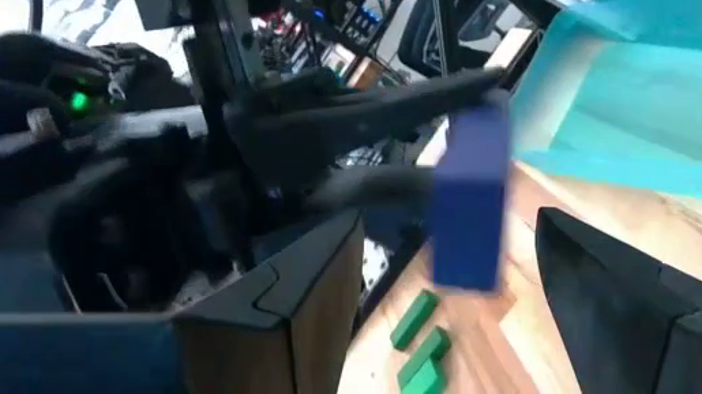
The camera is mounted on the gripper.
What translation, sideways and vertical only, points the jaws at the purple-blue block near (470, 173)? In centimetres, please. -> 0.1 cm to the right, 2.1 cm up
What translation, sideways and vertical only, points the jaws at the green block near (419, 312)? In centimetres, please. -> 0.6 cm to the left, 29.8 cm down
How far must the end effector move forward until its tips are level with the green block near (419, 312)? In centimetres, please. -> 32.6 cm
